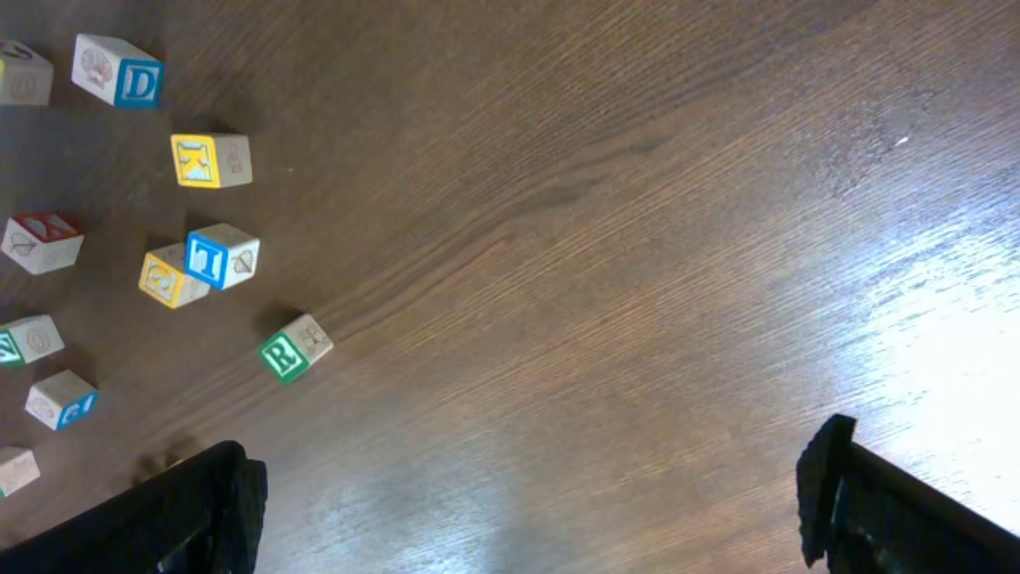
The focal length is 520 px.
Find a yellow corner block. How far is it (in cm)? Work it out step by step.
Position in the image: (196, 166)
Opposite edges: (192, 136), (199, 186)
Apparent span = √((199 − 192)² + (186 − 136)²) = 50 px
Physical span ≈ 3.0 cm
Depth = focal length × physical span ÷ apparent span = 520 × 3.0 ÷ 50 = 31.2 cm
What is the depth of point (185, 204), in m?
0.357
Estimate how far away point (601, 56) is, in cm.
26.9
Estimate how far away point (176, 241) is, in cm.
36.8
